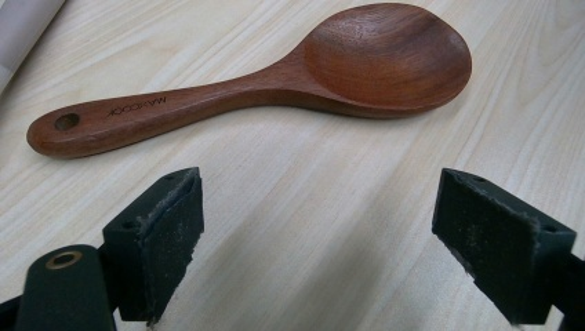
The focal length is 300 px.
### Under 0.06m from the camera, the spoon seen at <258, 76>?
No

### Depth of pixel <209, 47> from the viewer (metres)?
Pixel <209, 47> sits about 0.168m away.

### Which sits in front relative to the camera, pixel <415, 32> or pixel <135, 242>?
That would be pixel <135, 242>.

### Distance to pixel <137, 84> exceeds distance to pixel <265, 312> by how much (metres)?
0.044m, approximately.

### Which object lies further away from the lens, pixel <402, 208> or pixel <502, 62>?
I think pixel <502, 62>.

